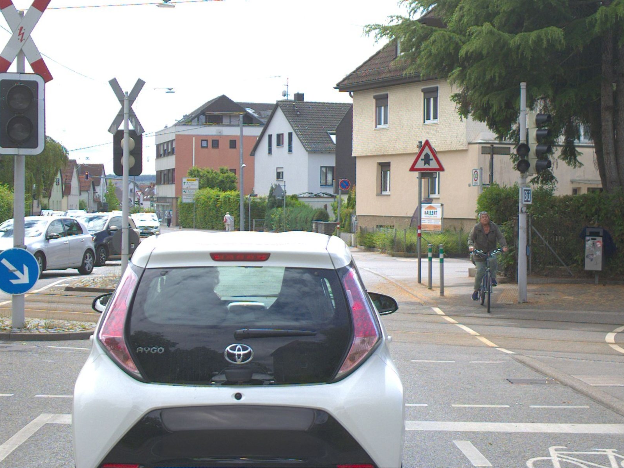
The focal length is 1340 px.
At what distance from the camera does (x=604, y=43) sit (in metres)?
27.5

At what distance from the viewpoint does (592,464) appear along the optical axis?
8.75 meters

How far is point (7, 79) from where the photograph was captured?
53.7ft

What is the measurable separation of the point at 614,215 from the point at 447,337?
9.58 m

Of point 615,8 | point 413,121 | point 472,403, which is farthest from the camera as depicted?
point 413,121

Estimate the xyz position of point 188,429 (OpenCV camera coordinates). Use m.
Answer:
(-0.56, 0.88, 6.08)

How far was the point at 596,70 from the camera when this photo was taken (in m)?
28.1

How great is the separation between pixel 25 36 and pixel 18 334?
371 cm

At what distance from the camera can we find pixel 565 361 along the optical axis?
15902 mm

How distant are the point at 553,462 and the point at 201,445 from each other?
337 centimetres

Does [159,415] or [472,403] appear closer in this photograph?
[159,415]

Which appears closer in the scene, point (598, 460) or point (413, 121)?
point (598, 460)

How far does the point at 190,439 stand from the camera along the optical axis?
589 cm

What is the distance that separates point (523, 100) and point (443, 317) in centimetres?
553

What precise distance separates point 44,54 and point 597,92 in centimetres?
1361

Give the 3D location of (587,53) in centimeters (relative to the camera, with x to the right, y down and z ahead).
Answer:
(570, -372, 2776)

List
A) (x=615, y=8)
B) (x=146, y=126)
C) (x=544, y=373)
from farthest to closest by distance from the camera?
1. (x=146, y=126)
2. (x=615, y=8)
3. (x=544, y=373)

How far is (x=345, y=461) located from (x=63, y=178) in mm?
69393

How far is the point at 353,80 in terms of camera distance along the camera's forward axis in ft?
190

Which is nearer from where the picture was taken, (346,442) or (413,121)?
(346,442)

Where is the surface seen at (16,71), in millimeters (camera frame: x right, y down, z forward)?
(-3689, -2017, 16618)

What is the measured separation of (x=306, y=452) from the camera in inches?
238

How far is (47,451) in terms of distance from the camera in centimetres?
888
